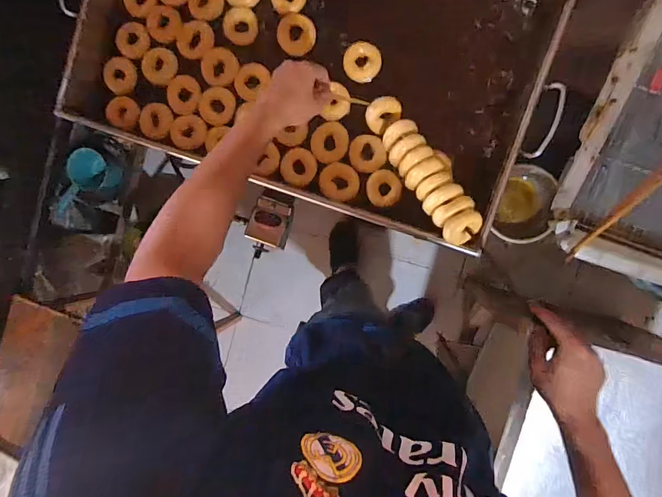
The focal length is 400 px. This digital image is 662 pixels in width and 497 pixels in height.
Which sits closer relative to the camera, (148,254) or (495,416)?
(148,254)

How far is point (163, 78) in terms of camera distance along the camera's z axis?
2.668 ft

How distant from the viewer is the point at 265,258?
1.656 meters

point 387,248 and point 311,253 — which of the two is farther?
point 311,253

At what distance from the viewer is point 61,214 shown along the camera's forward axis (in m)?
1.453

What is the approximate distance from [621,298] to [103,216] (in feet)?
6.716

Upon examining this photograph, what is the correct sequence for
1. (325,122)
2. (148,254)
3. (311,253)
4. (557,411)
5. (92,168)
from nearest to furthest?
(148,254) → (557,411) → (325,122) → (92,168) → (311,253)

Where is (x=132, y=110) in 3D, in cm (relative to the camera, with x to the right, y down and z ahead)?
(-41.5, -28.9, 83.4)

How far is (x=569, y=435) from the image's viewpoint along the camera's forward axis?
50.2 centimetres

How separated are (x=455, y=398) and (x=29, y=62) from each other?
128.4 centimetres

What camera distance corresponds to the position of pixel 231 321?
165.1 centimetres

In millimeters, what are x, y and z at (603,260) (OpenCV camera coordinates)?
(472, 21, 690)

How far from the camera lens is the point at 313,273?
171.1 cm

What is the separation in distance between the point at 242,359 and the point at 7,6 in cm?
133.7

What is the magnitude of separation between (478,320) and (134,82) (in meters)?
1.183

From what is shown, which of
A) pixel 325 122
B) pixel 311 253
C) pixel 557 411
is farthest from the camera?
pixel 311 253

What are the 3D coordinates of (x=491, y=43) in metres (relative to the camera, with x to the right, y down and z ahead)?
(0.294, -0.374, 0.730)

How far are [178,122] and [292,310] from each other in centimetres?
105.0

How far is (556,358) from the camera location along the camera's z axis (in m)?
0.540

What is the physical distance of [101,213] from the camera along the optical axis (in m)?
1.547

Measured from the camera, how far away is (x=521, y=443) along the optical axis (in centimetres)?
84.7

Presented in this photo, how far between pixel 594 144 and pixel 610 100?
0.236ft

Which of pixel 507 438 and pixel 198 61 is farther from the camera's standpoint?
pixel 507 438
